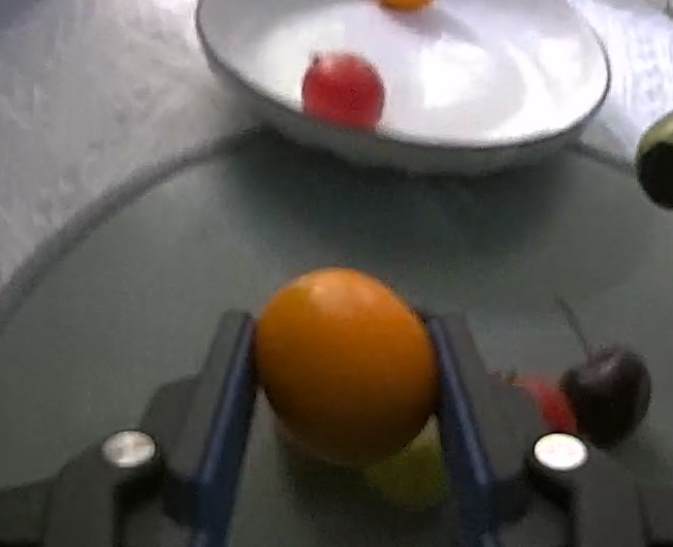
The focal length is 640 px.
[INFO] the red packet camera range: not in frame
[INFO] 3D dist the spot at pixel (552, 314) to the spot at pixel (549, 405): 5.5 centimeters
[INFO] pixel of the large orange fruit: (346, 366)
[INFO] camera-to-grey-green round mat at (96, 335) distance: 17.6 centimeters
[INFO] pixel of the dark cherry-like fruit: (607, 394)
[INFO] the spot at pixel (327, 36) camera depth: 27.7 centimeters
